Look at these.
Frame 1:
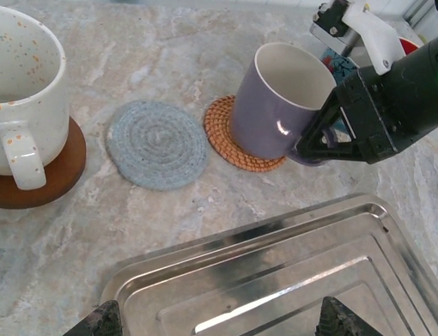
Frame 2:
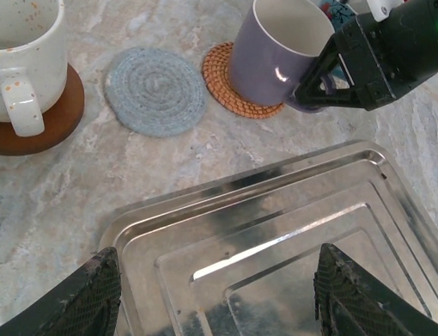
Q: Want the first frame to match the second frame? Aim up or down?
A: down
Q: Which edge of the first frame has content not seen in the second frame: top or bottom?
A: top
